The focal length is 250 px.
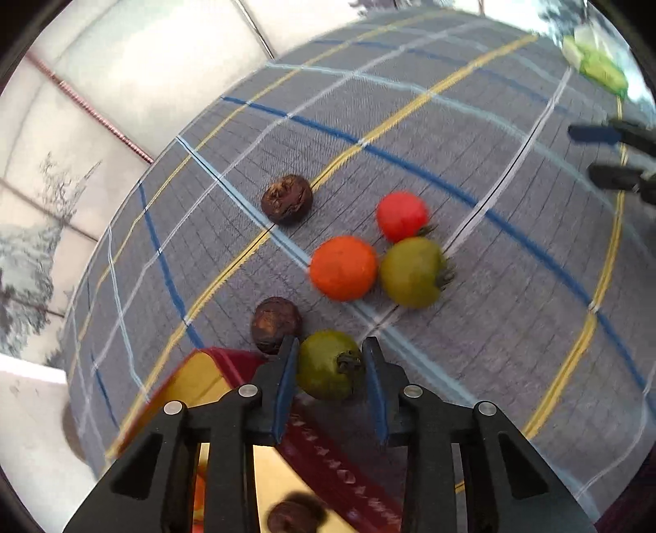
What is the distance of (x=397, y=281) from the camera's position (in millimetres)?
119

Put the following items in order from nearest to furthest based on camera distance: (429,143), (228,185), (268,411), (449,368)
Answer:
(268,411)
(449,368)
(429,143)
(228,185)

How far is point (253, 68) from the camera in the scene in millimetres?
550

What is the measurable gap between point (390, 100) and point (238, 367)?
262 millimetres

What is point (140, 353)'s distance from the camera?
199 millimetres

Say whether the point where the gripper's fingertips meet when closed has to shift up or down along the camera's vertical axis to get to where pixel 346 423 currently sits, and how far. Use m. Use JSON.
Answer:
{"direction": "down", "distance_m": 0.050}

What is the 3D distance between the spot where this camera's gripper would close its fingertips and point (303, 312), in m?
0.035

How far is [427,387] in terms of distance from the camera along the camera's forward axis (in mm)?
122

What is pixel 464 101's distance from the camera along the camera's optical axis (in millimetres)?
177

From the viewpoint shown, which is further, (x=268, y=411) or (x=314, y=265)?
(x=314, y=265)

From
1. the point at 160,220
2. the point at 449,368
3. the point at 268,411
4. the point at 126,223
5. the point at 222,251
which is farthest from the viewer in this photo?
the point at 126,223

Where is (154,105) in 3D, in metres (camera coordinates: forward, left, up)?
(0.448, 0.486, 0.477)

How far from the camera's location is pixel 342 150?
0.637ft

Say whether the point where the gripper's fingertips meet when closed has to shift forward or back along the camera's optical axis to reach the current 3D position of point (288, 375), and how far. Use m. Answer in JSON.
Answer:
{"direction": "back", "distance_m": 0.038}

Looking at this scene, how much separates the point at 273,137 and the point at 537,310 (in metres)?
0.274

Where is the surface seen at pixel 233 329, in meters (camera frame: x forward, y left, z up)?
(0.171, 0.069, -0.038)

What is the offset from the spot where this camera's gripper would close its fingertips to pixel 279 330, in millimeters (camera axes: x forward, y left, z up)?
(9, 28, 5)

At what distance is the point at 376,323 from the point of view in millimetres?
143

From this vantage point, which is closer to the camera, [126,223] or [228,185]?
[228,185]

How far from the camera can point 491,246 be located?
5.27 inches

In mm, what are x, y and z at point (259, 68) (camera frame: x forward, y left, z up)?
(337, 130, 390)

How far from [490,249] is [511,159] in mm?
89

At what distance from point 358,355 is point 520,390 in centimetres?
9.9

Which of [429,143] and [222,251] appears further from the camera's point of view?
[222,251]

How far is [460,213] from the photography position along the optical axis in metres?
0.147

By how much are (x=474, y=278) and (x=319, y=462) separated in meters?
0.131

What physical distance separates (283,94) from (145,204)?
249 millimetres
